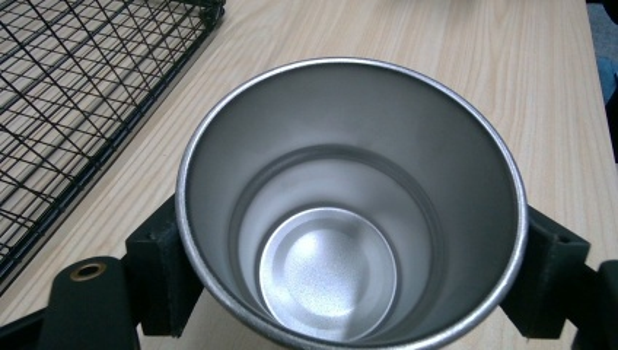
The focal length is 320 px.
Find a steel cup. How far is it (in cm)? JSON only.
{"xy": [349, 212], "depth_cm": 12.6}
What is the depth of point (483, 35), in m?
0.236
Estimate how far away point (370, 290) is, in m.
0.107
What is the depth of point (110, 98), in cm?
19.4
